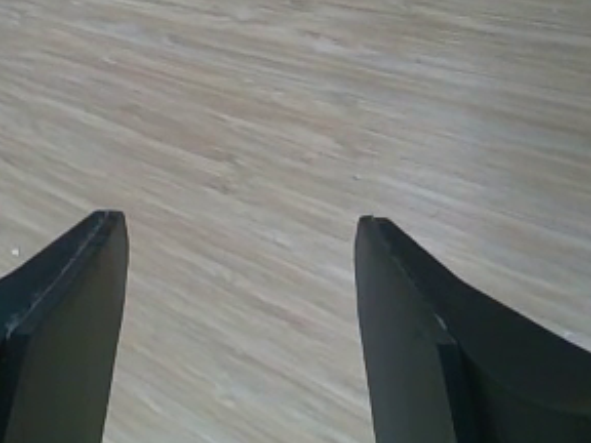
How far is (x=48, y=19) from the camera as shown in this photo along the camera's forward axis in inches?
14.04

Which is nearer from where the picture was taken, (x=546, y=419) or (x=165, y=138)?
(x=546, y=419)

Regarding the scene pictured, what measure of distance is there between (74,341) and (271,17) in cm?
19.2

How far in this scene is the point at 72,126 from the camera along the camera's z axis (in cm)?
35.8

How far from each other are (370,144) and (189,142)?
0.08 m

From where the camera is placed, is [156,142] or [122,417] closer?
[156,142]

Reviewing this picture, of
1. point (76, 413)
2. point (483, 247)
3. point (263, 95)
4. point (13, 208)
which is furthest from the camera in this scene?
point (13, 208)

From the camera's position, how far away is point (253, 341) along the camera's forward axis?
31.2cm

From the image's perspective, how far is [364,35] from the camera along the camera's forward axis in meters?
0.26

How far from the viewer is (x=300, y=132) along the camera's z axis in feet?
0.92

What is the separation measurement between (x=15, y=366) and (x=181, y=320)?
0.26 meters

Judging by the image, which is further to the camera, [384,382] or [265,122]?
[265,122]

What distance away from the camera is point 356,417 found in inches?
11.31

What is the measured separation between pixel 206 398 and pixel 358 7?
172 mm

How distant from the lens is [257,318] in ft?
1.01

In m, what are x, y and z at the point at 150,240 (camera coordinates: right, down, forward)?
(-0.061, 0.008, 0.339)

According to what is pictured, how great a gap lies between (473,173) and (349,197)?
0.150 ft

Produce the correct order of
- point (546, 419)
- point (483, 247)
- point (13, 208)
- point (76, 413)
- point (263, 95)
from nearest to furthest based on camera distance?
point (546, 419), point (76, 413), point (483, 247), point (263, 95), point (13, 208)

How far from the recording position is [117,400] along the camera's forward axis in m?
0.37

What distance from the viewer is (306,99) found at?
0.899ft

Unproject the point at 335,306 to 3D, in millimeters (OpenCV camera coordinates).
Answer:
(13, 29, 284)

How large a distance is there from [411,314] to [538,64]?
14.4cm

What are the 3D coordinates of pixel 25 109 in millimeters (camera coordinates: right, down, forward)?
(-131, -54, 379)
